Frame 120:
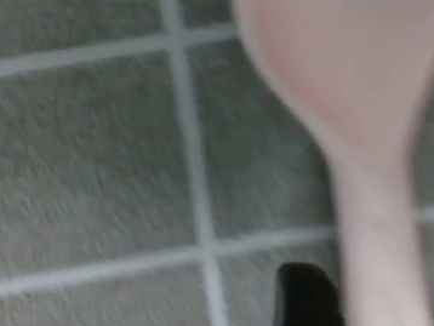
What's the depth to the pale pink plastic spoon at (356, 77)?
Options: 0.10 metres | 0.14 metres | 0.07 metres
0.14 metres

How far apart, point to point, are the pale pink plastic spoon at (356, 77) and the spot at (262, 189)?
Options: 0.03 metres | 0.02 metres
0.03 metres

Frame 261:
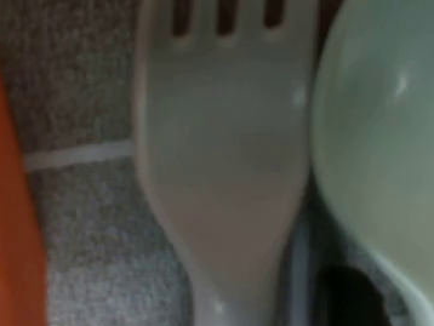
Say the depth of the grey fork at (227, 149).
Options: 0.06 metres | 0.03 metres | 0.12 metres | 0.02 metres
0.12 metres

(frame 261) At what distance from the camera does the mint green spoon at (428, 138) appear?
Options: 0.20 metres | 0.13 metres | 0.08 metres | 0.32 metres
0.13 metres

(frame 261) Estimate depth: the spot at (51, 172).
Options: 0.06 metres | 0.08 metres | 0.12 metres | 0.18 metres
0.12 metres

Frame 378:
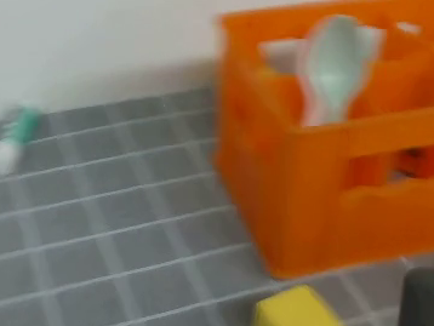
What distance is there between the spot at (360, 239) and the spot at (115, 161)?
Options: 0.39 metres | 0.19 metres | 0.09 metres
0.19 metres

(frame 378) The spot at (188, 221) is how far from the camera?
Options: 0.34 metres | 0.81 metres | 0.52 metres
0.52 metres

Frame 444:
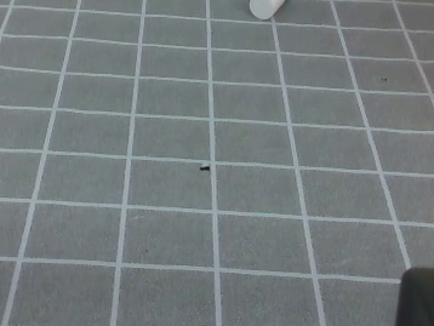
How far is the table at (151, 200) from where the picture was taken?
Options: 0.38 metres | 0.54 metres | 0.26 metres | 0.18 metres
0.38 metres

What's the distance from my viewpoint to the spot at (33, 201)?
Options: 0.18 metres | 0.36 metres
0.36 metres

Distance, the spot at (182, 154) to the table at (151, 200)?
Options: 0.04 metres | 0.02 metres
0.04 metres

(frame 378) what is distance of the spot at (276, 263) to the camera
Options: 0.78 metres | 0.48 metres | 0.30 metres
0.48 metres

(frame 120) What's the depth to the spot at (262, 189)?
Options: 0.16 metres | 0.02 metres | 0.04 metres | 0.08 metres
0.16 metres

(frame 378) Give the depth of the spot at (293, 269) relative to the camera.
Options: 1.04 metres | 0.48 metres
0.48 metres

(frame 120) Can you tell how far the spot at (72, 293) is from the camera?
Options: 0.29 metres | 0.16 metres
0.16 metres

